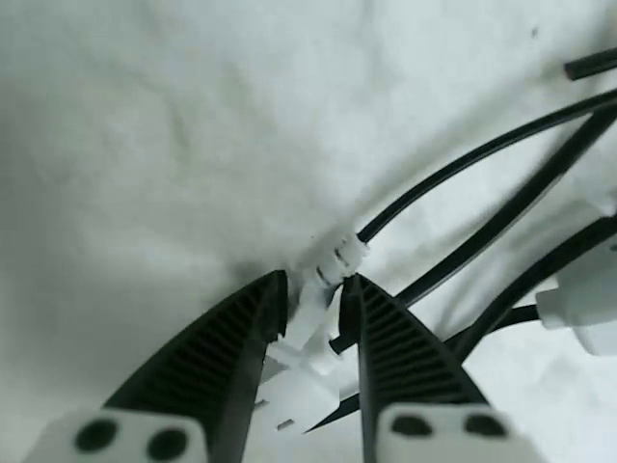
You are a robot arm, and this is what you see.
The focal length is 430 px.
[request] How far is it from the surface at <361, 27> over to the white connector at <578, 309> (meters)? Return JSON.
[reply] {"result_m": 0.087}
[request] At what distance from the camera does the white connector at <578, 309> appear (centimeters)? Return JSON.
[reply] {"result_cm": 11.0}
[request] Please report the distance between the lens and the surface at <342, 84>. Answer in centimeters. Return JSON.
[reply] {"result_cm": 10.1}
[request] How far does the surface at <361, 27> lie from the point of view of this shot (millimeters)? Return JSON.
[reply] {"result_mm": 95}
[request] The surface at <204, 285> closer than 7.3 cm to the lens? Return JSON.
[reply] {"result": false}
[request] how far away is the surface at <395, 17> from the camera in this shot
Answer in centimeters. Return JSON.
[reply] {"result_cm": 9.4}
